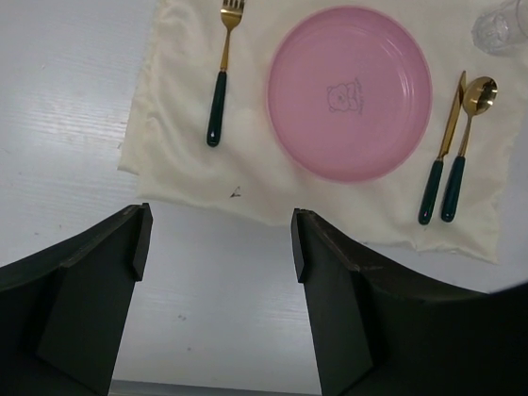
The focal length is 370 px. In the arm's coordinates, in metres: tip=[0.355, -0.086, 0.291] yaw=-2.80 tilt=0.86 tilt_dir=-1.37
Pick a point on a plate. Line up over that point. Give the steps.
Plate: pixel (350, 91)
Where the gripper would land: (191, 182)
Error right in the picture: about 0.185 m
Error up in the picture: about 0.107 m
Picture right, in the arm's axes = (cos(yaw), sin(yaw)) = (cos(-2.80), sin(-2.80)) = (-0.942, -0.335)
Picture up, in the arm's axes = (-sin(yaw), cos(yaw)) = (0.335, -0.942)
Move = error right * picture right + error up * picture up = 0.185 * (-0.942, -0.335) + 0.107 * (0.335, -0.942) = (-0.138, -0.163) m
Target = tip + move = (0.355, -0.086) + (-0.138, -0.163) = (0.217, -0.249) m
Distance to move = sqrt((-0.138)^2 + (-0.163)^2) = 0.214 m
Lined up before the move (within 0.02 m)? 0.214 >= 0.02, so no
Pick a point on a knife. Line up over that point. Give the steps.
Knife: pixel (429, 195)
Where the gripper would land: (191, 182)
Error right in the picture: about 0.293 m
Error up in the picture: about -0.016 m
Picture right, in the arm's axes = (cos(yaw), sin(yaw)) = (cos(-2.80), sin(-2.80)) = (-0.942, -0.335)
Picture up, in the arm's axes = (-sin(yaw), cos(yaw)) = (0.335, -0.942)
Move = error right * picture right + error up * picture up = 0.293 * (-0.942, -0.335) + (-0.016) * (0.335, -0.942) = (-0.281, -0.083) m
Target = tip + move = (0.355, -0.086) + (-0.281, -0.083) = (0.074, -0.169) m
Distance to move = sqrt((-0.281)^2 + (-0.083)^2) = 0.293 m
Lined up before the move (within 0.02 m)? 0.293 >= 0.02, so no
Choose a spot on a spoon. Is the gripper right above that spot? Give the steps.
Spoon: pixel (482, 91)
Where the gripper would land: (191, 182)
Error right in the picture: about 0.354 m
Error up in the picture: about 0.113 m
Picture right, in the arm's axes = (cos(yaw), sin(yaw)) = (cos(-2.80), sin(-2.80)) = (-0.942, -0.335)
Picture up, in the arm's axes = (-sin(yaw), cos(yaw)) = (0.335, -0.942)
Move = error right * picture right + error up * picture up = 0.354 * (-0.942, -0.335) + 0.113 * (0.335, -0.942) = (-0.296, -0.225) m
Target = tip + move = (0.355, -0.086) + (-0.296, -0.225) = (0.059, -0.311) m
Distance to move = sqrt((-0.296)^2 + (-0.225)^2) = 0.372 m
Lined up (within 0.02 m)? 0.372 >= 0.02, so no
